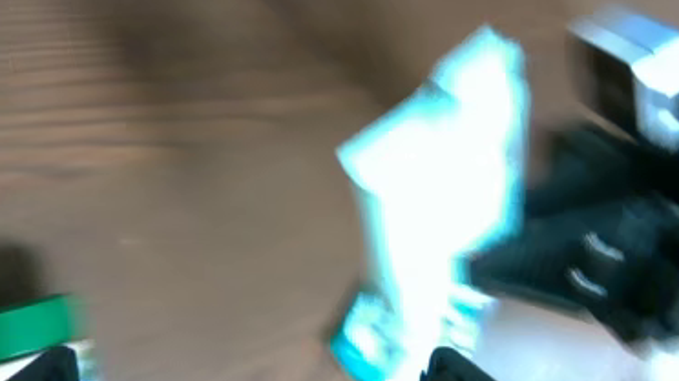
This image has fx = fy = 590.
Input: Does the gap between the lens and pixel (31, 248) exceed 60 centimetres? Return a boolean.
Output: false
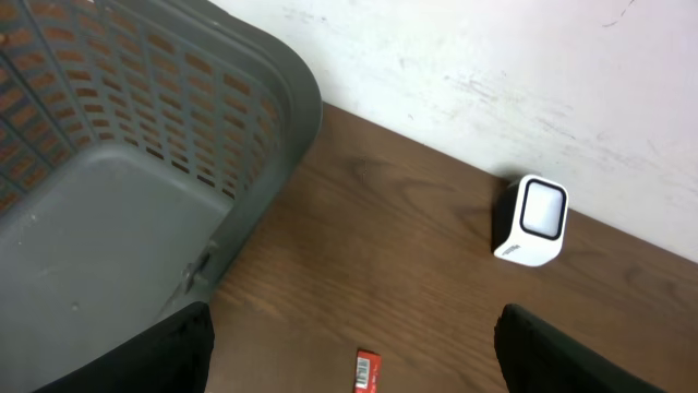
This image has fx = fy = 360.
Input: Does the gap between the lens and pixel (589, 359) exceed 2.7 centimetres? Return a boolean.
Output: true
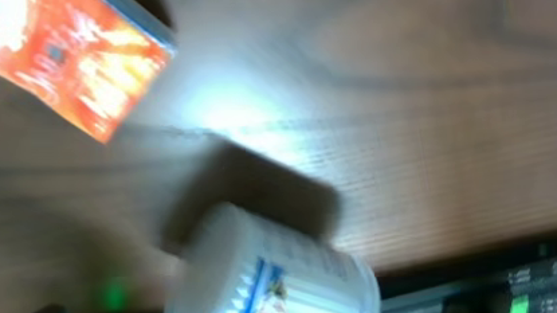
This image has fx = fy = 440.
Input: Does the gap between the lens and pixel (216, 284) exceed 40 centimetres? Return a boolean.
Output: false
